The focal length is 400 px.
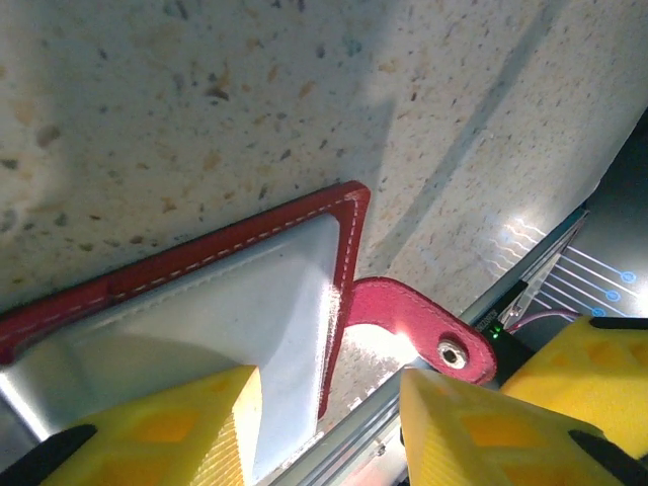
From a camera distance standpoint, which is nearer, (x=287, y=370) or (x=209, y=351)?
(x=209, y=351)

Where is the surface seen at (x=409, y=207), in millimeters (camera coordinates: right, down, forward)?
(28, -11, 127)

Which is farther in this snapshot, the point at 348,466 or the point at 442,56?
the point at 348,466

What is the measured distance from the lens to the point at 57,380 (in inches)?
2.32

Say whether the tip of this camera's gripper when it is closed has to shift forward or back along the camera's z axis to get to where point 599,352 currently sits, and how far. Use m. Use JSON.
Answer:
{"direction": "forward", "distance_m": 0.024}

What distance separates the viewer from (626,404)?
0.114m

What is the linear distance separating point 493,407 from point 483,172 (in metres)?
0.113

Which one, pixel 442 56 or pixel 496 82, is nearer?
pixel 442 56

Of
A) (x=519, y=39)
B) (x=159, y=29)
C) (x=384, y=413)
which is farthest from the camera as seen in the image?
(x=384, y=413)

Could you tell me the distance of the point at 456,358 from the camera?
11.8cm

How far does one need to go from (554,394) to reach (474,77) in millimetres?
95

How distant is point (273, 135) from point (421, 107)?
0.157 feet

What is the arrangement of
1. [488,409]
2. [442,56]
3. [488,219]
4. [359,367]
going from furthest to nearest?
[488,219]
[359,367]
[442,56]
[488,409]

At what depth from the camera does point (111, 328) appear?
0.201ft

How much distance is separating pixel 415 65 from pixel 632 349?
10.6cm

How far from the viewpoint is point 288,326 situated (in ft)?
0.312

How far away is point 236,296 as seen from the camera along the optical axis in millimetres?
77

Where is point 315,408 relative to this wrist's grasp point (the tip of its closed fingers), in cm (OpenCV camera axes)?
(-0.4, 2.2, 3.9)

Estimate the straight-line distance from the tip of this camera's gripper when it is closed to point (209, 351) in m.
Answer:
0.030

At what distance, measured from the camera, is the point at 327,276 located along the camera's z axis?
9.7cm

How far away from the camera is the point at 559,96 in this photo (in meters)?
0.179

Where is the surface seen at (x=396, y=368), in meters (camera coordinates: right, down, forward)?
(0.043, 0.074, 0.231)

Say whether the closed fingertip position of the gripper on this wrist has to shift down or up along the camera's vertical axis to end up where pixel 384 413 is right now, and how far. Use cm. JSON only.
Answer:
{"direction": "down", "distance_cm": 8.4}

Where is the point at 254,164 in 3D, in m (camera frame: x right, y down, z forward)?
(-0.012, -0.014, 0.071)

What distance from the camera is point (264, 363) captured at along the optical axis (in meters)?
0.097

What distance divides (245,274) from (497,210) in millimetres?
171

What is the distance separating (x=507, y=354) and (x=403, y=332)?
26.3cm
